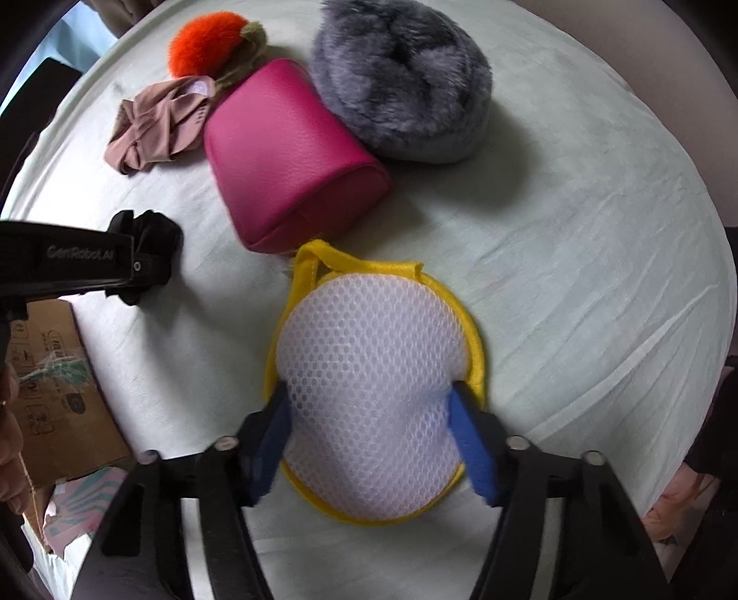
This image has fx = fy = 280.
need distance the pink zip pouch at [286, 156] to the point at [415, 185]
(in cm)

Around 6 cm.

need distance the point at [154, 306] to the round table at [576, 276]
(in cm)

Around 23 cm.

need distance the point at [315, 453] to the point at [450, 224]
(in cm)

Around 11 cm.

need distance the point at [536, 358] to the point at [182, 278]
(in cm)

Around 18 cm.

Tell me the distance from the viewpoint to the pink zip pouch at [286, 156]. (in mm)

Around 96 mm.

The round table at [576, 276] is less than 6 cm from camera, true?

Nope.

